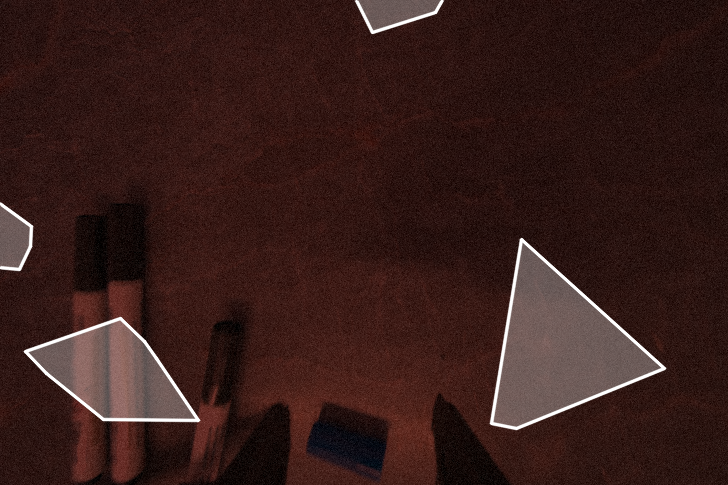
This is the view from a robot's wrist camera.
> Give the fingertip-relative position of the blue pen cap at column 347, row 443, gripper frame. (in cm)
left by 0.5 cm, down by 5.7 cm, forward by 3.0 cm
